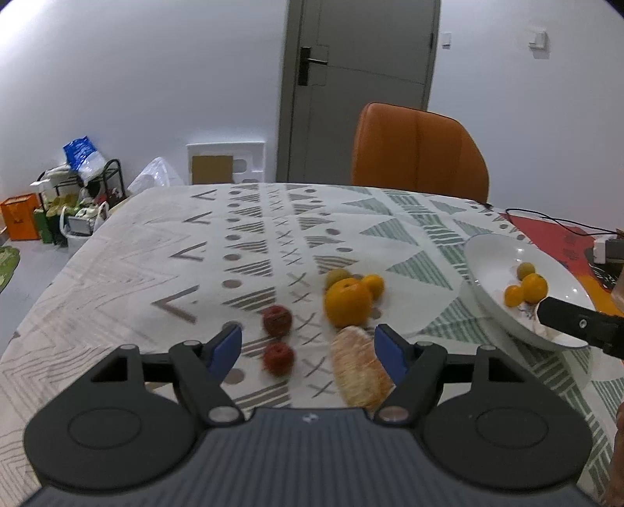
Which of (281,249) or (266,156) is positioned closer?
(281,249)

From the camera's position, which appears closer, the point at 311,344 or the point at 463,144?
the point at 311,344

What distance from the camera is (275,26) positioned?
119.6 centimetres

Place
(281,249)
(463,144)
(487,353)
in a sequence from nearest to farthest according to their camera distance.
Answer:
(487,353) → (281,249) → (463,144)

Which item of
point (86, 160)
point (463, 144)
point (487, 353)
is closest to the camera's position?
point (487, 353)

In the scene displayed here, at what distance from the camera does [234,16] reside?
1124 mm

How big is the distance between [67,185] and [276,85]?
58.97 inches

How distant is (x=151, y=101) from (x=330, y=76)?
41.41 inches

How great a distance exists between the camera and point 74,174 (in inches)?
50.33

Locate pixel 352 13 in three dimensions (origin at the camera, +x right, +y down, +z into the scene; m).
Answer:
(0.243, -1.393, 1.177)

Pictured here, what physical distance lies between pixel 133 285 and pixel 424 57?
1.893 meters

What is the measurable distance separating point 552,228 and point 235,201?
2.433ft

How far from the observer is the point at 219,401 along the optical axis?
0.210ft

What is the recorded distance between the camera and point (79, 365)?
0.171m

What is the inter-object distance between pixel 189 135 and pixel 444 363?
1760mm

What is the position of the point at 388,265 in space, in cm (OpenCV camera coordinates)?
(9.0, 0.5, 32.2)

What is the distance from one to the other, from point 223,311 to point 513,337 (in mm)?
292

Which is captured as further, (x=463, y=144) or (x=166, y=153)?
(x=166, y=153)

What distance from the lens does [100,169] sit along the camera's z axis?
1.343m

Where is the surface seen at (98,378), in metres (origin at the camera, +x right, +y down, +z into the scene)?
(-0.065, 0.036, 0.066)

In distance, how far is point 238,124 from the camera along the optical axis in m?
1.502

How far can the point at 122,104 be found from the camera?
4.209ft

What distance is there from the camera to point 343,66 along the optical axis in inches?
53.92
